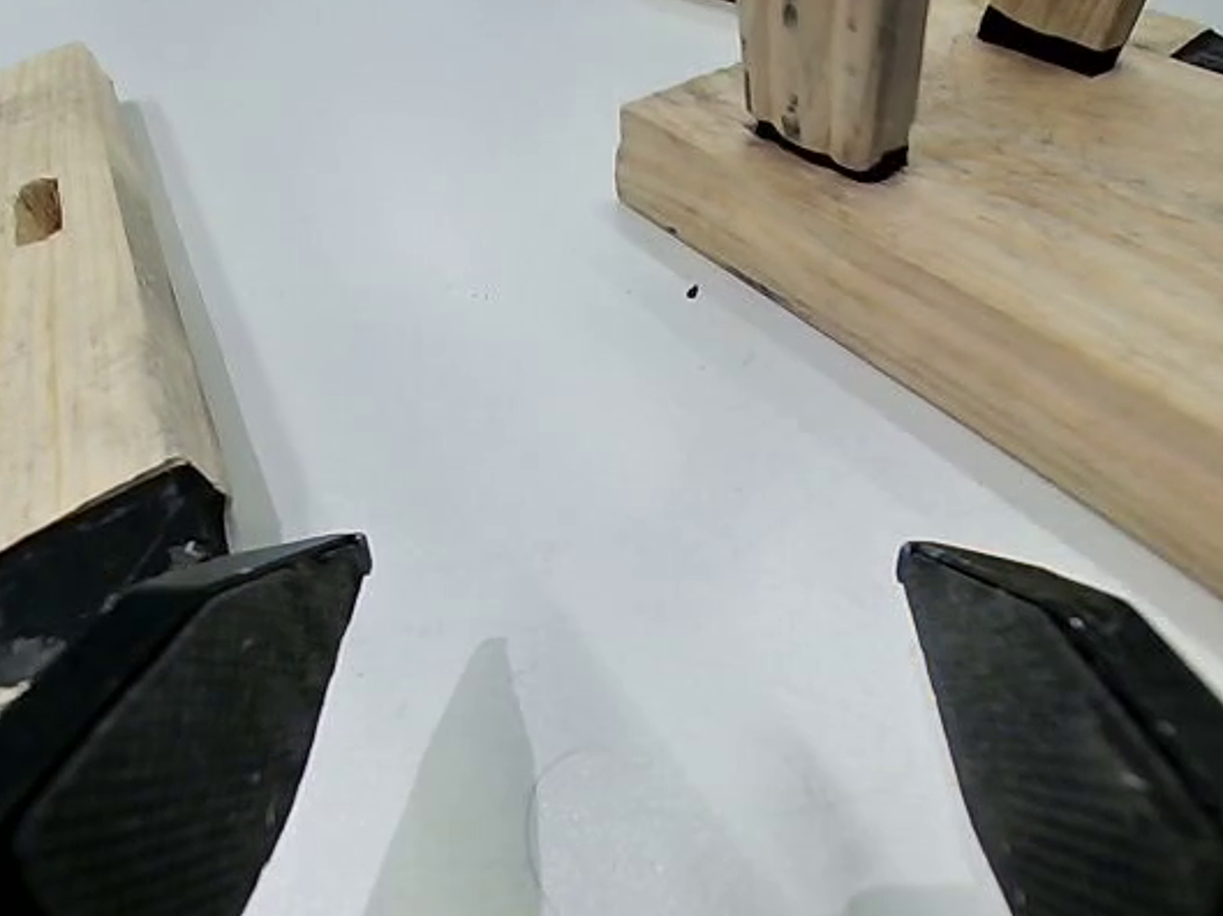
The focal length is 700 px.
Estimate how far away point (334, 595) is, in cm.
9.0
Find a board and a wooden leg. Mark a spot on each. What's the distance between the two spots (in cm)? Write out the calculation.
Board: at (1124, 269), depth ~ 14.3 cm
Wooden leg: at (831, 3), depth ~ 14.4 cm
Difference in the image plane ~ 8.1 cm
Depth difference = 14.4 - 14.3 = 0.1 cm
Total distance = sqrt(difference in the image plane**2 + depth difference**2) = sqrt(8.1**2 + 0.1**2) = 8.1 cm
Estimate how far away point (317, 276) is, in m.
0.183
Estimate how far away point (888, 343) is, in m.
0.161
